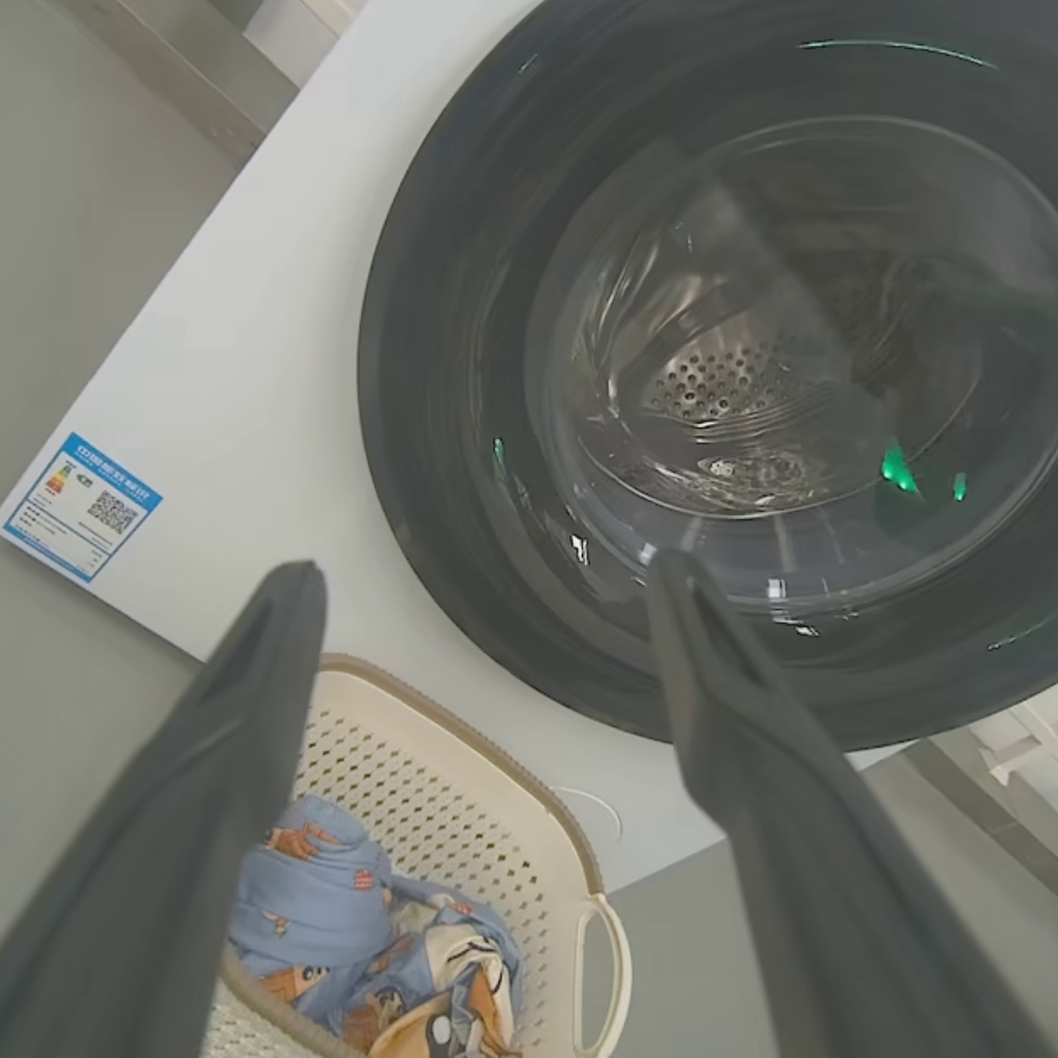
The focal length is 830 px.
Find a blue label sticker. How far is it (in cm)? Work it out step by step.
Position in the image: (83, 504)
Opposite edges: (37, 480), (124, 543)
Apparent size = √((124 - 37)² + (543 - 480)²) = 107 px
Real size ≈ 6.6 cm
Distance from the camera = focal length · real size / apparent size = 830 · 6.6 / 107 = 51.2 cm
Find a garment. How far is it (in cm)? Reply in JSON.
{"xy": [370, 945], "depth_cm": 52.9}
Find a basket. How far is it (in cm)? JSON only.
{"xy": [462, 814], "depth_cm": 62.9}
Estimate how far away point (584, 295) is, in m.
0.460
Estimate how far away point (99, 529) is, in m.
0.545
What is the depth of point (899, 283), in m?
0.458
